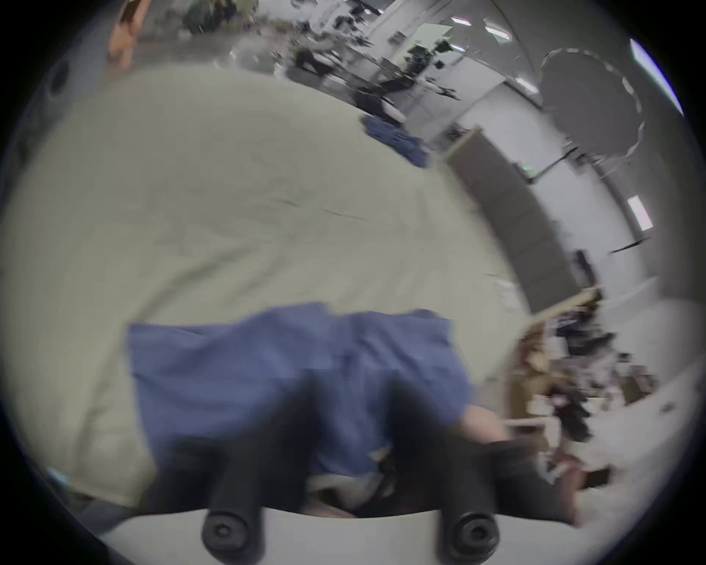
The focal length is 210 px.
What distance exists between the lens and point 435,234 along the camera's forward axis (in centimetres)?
53.9

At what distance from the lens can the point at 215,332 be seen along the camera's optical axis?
18.3cm

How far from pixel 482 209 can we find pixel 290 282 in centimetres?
124.2

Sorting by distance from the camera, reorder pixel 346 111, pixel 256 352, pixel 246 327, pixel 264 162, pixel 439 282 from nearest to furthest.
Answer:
pixel 256 352
pixel 246 327
pixel 264 162
pixel 439 282
pixel 346 111

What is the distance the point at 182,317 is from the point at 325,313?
0.171 m

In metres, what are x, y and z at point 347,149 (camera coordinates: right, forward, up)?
(-0.016, 0.526, 0.388)

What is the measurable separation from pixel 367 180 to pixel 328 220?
22.2 centimetres

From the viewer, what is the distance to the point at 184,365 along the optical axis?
0.388ft

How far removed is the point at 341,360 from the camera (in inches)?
7.61

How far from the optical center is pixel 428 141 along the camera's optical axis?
2.448 metres

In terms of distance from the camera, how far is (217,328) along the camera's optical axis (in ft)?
0.615

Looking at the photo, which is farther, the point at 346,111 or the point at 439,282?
the point at 346,111

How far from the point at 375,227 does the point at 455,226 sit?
16.61 inches

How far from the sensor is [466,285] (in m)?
0.503

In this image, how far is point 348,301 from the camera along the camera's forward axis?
289 millimetres

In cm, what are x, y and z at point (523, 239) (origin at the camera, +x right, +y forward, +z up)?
(90.7, 86.0, 23.6)

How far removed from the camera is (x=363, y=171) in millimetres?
502

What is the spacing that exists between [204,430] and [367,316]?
0.226 metres

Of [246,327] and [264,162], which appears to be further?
[264,162]

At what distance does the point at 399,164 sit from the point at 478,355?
0.675 m

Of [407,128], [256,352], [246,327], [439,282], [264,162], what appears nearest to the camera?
[256,352]

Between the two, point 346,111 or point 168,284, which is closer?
point 168,284

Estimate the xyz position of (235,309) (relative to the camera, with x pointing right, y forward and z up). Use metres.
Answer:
(-0.131, 0.208, -0.029)
